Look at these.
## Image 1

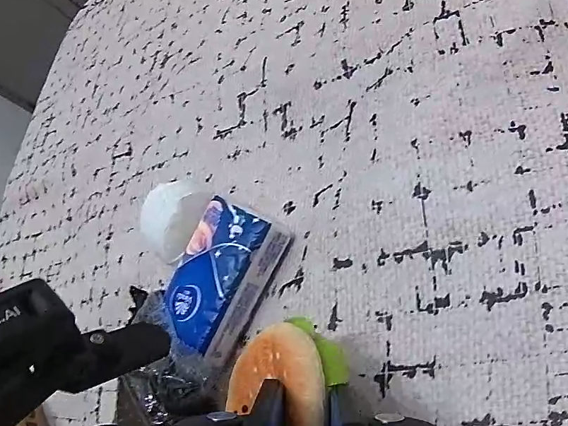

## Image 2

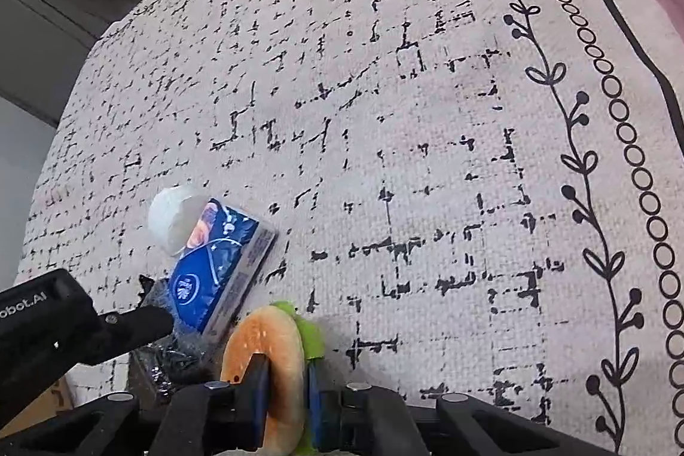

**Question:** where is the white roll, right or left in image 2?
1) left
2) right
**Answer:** 1) left

